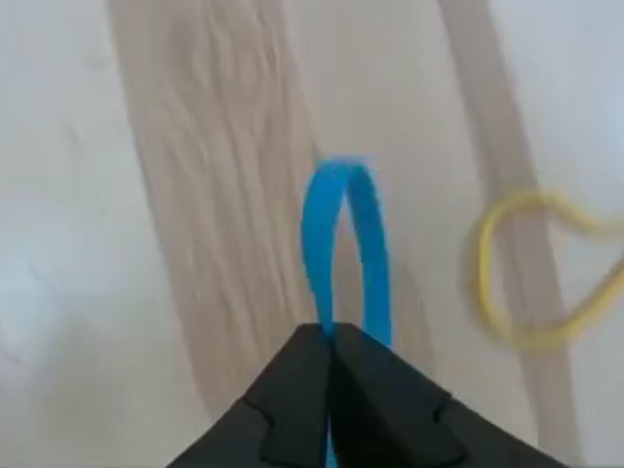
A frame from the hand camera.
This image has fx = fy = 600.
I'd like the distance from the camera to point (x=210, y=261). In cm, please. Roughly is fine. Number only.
16
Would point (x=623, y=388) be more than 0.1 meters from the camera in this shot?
yes
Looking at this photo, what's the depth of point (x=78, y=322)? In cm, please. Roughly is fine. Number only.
15
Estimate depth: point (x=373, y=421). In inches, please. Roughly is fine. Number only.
3
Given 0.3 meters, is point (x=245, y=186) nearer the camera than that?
yes
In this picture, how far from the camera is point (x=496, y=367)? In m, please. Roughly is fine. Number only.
0.17
